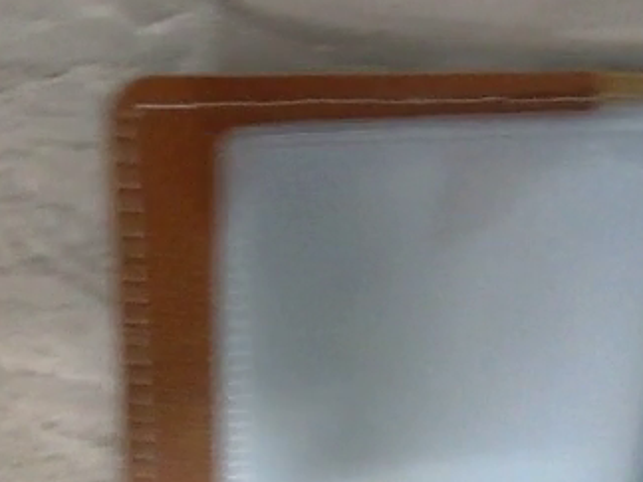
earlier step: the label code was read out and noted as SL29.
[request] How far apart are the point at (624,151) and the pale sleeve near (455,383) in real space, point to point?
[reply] 3.9 centimetres
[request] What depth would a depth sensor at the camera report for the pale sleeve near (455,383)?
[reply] 11.8 centimetres
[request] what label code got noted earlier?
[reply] the label code noted was SL29.
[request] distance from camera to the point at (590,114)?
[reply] 10.4 centimetres
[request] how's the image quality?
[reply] blurry and soft, a bit grainy
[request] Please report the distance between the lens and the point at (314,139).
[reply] 10.4 centimetres
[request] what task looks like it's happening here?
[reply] can't tell, no action is visible
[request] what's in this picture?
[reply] a close-up of the corner of a flat orange-brown item with a pale, shiny panel inside its border, lying on a wrinkled off-white surface.
